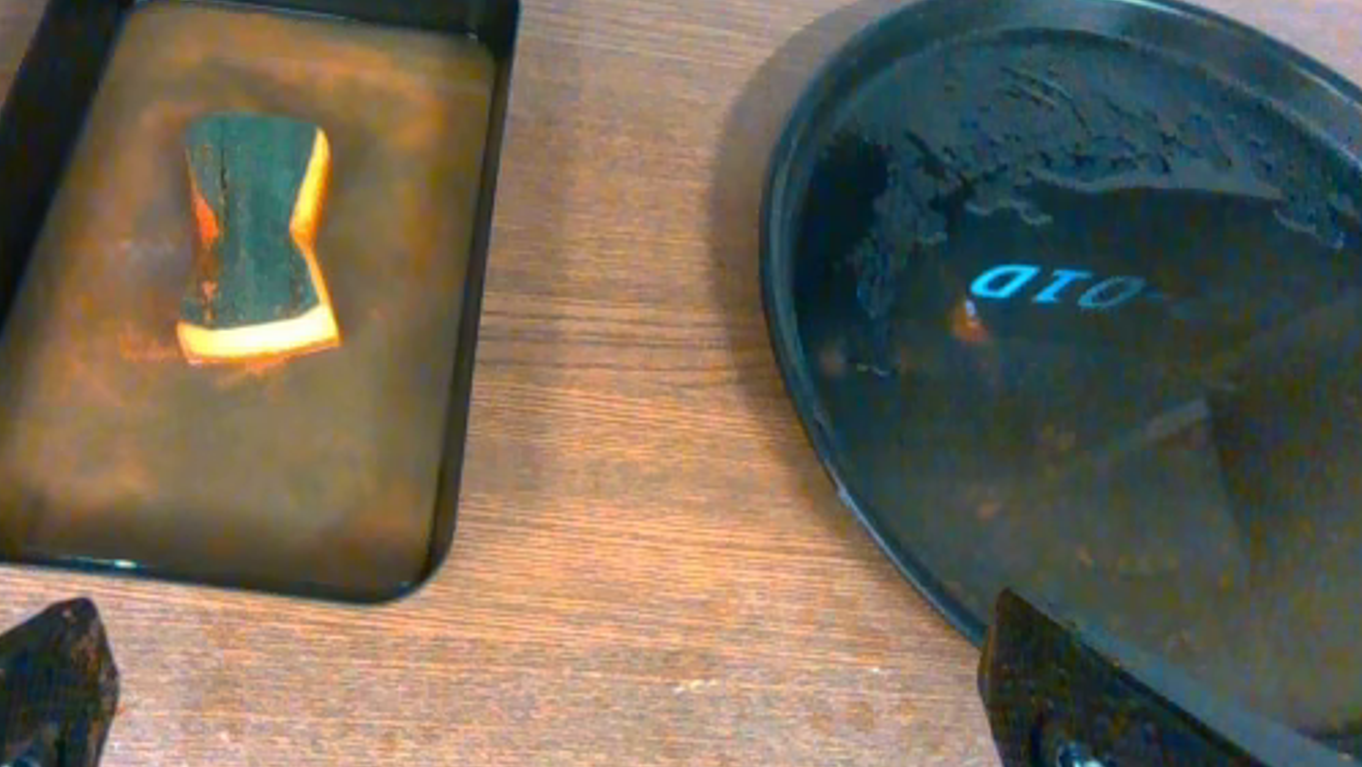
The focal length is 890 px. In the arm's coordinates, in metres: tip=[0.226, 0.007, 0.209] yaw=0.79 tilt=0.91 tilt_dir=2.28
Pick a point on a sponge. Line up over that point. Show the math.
Sponge: pixel (257, 304)
Where the gripper would land: (480, 721)
Gap right in the image ≈ -0.085 m
Gap up in the image ≈ 0.133 m
Image right, in the arm's axes = (cos(yaw), sin(yaw)) = (cos(0.79), sin(0.79)) = (0.704, 0.710)
Image up, in the arm's axes = (-sin(yaw), cos(yaw)) = (-0.710, 0.704)
Move = gap right × image right + gap up × image up = -0.085 × (0.704, 0.710) + 0.133 × (-0.710, 0.704) = (-0.154, 0.033) m
Goal = tip + move = (0.226, 0.007) + (-0.154, 0.033) = (0.072, 0.040) m
Distance to move = √((-0.154)² + 0.033²) = 0.157 m
Lined up before moving (within 0.02 m)? 0.157 ≥ 0.02, so no
